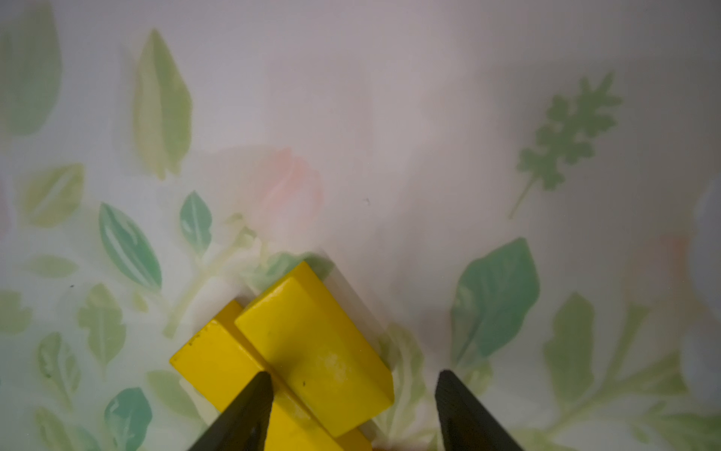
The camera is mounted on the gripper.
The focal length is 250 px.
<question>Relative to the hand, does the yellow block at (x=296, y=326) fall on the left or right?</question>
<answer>left</answer>
